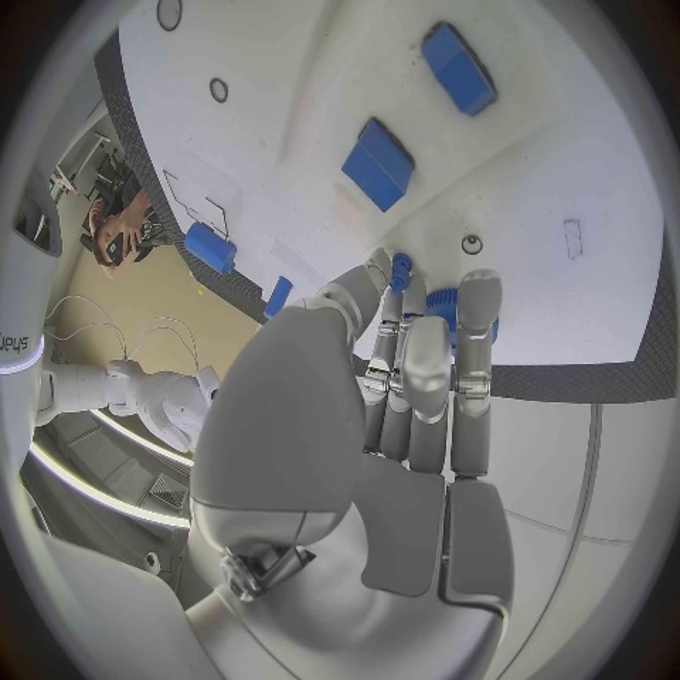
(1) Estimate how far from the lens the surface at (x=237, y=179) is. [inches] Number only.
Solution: 4
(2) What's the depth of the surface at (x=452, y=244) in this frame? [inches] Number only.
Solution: 3
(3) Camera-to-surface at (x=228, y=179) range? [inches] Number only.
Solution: 4
